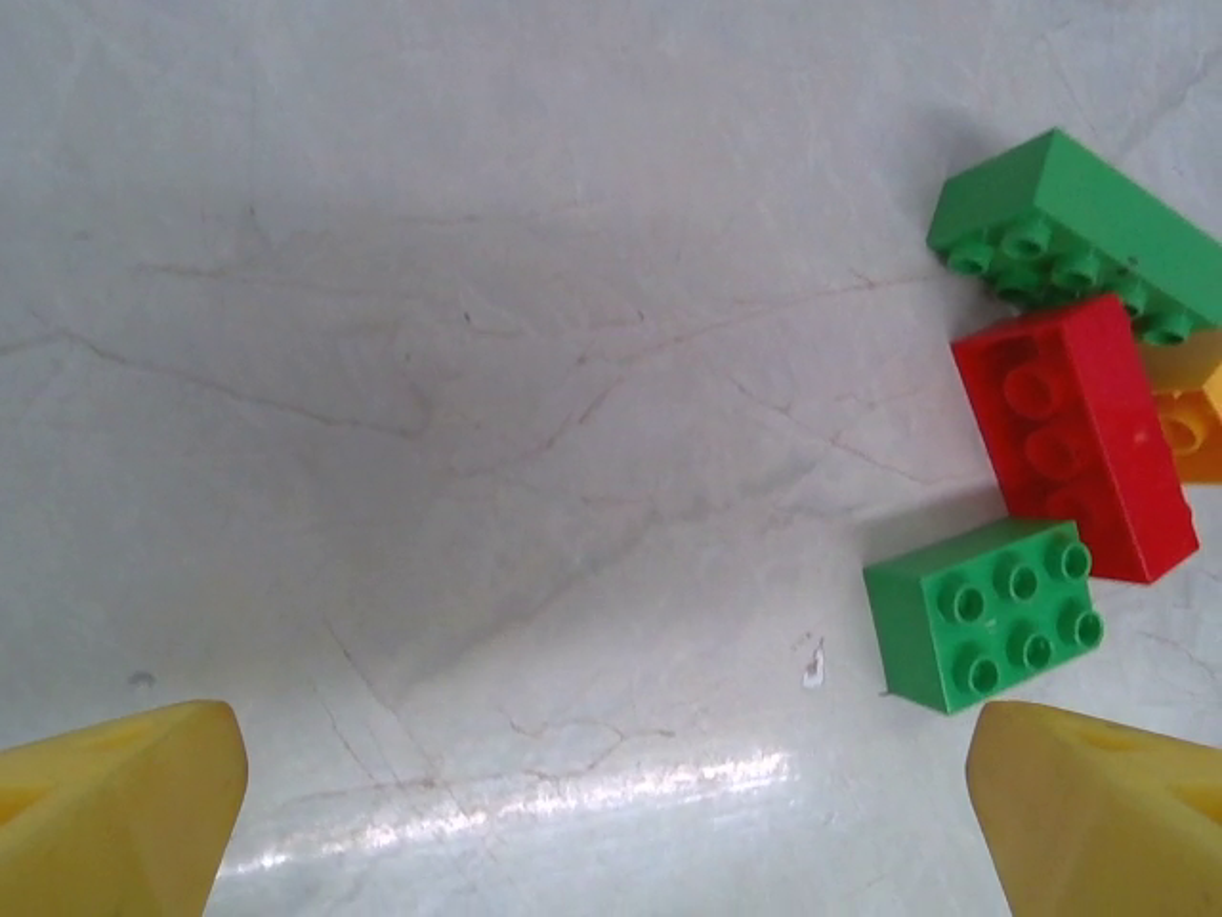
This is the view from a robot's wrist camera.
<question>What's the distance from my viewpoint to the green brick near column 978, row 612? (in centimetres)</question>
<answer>16.1 centimetres</answer>
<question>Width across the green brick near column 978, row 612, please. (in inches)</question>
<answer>1.3 inches</answer>
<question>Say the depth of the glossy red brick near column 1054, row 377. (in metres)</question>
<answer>0.169 metres</answer>
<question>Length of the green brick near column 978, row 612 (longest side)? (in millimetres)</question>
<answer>49 millimetres</answer>
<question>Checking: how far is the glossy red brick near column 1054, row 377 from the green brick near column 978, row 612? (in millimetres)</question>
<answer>56 millimetres</answer>
